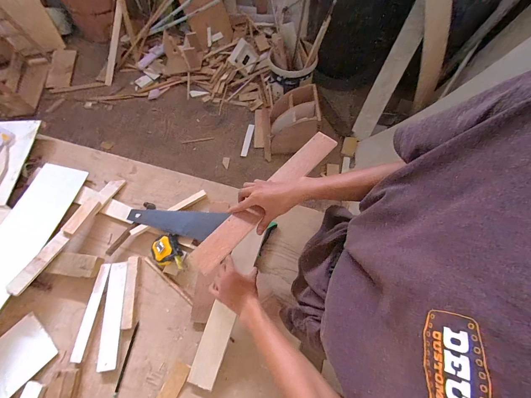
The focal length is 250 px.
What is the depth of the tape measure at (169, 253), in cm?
72.8
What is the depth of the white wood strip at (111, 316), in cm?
68.4
